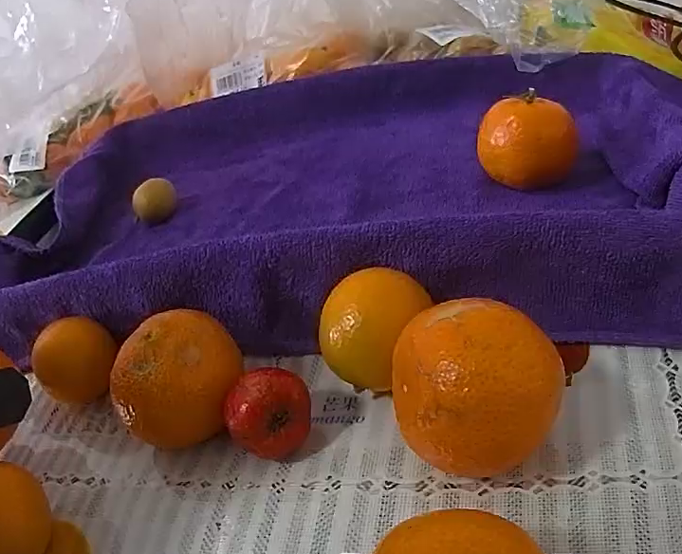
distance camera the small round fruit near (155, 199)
about 29.9 cm
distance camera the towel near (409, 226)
about 16.9 cm
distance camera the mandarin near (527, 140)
about 22.5 cm
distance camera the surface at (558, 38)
about 33.2 cm
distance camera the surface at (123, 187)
about 35.7 cm
